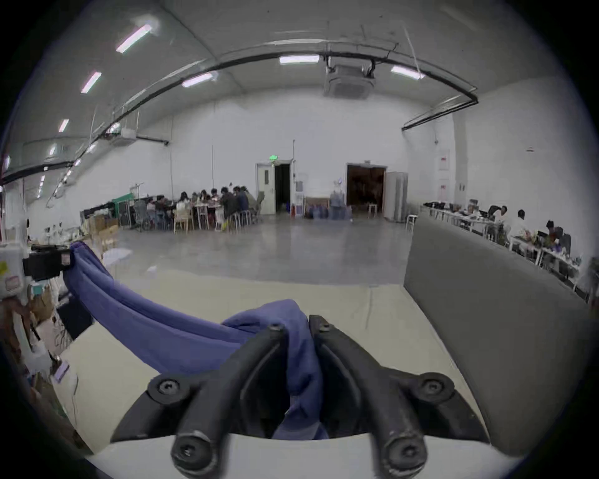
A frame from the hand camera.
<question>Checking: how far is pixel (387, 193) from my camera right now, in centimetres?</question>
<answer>618.5cm.</answer>
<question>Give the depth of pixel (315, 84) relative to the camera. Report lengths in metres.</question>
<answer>5.147m.</answer>
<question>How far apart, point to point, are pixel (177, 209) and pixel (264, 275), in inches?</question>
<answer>154.0in.</answer>
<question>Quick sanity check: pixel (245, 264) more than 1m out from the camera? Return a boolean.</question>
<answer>True</answer>
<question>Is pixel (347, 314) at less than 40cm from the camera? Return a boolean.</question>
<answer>False</answer>
